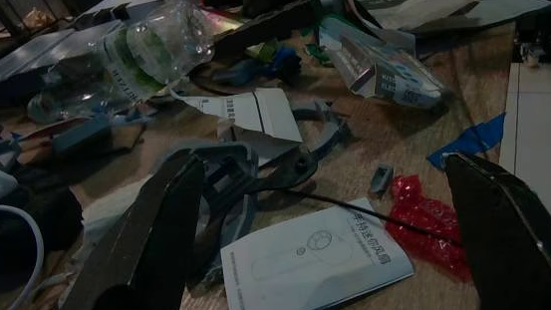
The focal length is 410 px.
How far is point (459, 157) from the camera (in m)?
0.099
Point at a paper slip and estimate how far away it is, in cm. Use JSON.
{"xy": [305, 264], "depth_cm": 20.2}
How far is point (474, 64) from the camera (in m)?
0.320
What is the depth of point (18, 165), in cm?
33.5
